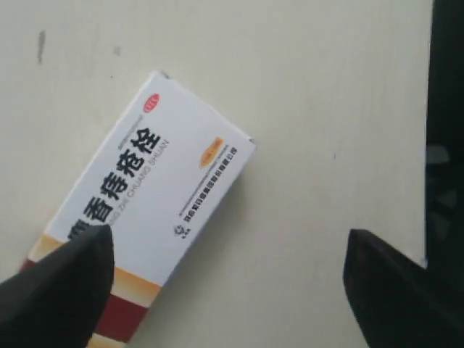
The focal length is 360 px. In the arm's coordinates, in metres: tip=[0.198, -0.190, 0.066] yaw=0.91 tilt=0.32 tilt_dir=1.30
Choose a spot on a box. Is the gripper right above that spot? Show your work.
Box: pixel (170, 159)
Where the gripper would land: (204, 204)
Gap right in the image ≈ -0.014 m
Gap up in the image ≈ 0.022 m
Image right, in the arm's axes = (cos(yaw), sin(yaw)) = (cos(0.91), sin(0.91)) = (0.614, 0.790)
Image up, in the arm's axes = (-sin(yaw), cos(yaw)) = (-0.790, 0.614)
Move = gap right × image right + gap up × image up = -0.014 × (0.614, 0.790) + 0.022 × (-0.790, 0.614) = (-0.026, 0.002) m
Target = tip + move = (0.198, -0.190) + (-0.026, 0.002) = (0.172, -0.188) m
Distance to move = √((-0.026)² + 0.002²) = 0.026 m
Lined up (within 0.02 m)? 0.026 ≥ 0.02, so no
